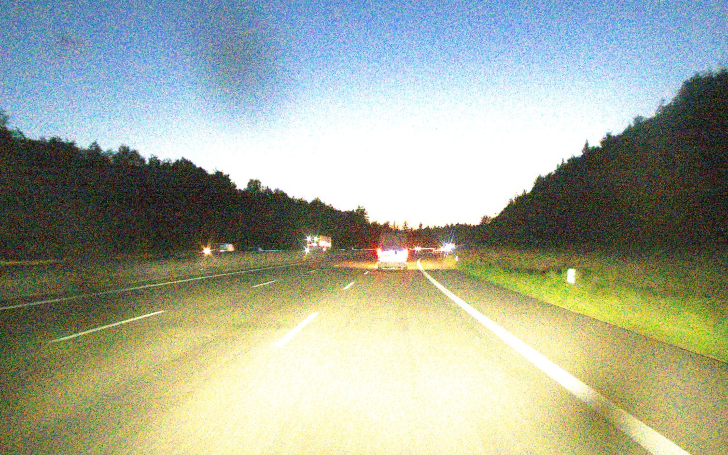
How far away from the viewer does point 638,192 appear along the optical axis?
4450 centimetres

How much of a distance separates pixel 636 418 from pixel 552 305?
1523 centimetres

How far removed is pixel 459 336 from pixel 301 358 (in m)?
3.90

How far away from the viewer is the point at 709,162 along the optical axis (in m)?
38.8

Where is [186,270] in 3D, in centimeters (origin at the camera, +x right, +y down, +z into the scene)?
(-882, 208, 3928)

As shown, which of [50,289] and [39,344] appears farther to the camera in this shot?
[50,289]

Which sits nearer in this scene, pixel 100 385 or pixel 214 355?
pixel 100 385

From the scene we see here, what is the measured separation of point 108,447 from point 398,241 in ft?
148

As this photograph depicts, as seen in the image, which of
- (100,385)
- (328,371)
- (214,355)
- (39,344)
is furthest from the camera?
(39,344)

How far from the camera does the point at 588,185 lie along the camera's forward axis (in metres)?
66.8

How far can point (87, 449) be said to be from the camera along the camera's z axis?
6.06 m

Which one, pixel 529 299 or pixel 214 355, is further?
pixel 529 299

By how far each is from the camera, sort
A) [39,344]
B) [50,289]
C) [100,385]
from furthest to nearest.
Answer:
1. [50,289]
2. [39,344]
3. [100,385]

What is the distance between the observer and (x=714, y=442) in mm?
6171

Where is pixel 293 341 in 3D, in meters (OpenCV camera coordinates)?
(-1.17, 1.80, 12.90)

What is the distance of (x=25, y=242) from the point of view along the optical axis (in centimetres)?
6885

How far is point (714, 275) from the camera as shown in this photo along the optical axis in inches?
807

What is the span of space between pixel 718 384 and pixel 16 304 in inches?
681

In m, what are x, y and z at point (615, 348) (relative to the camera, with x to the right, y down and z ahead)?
(4.06, 1.87, 12.37)

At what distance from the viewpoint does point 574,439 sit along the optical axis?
6.32 m

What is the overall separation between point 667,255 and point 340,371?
62.5ft

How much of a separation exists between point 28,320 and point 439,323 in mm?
8296

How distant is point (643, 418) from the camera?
717cm
